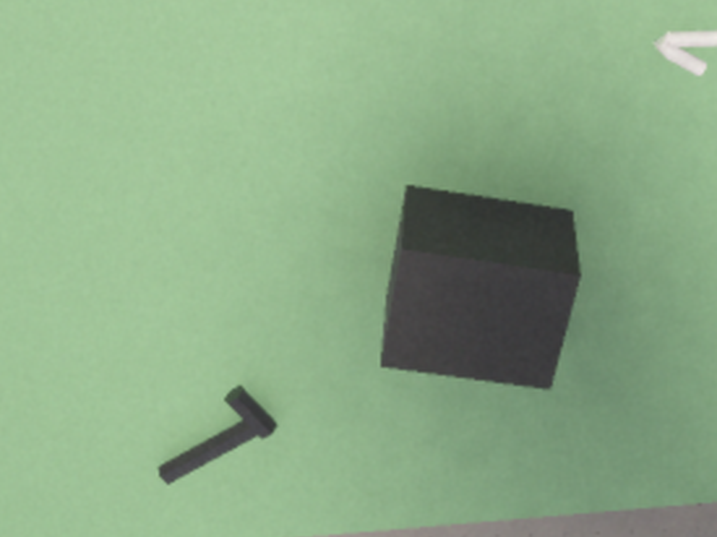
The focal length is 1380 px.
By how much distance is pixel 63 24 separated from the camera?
40.5cm

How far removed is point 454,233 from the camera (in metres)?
0.407

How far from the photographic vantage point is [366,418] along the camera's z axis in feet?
1.572

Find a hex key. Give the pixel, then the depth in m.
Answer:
(225,439), 0.479 m

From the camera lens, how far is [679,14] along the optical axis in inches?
15.31

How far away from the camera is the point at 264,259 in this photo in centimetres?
44.6

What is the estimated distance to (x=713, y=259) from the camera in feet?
1.425

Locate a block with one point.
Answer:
(481, 288)
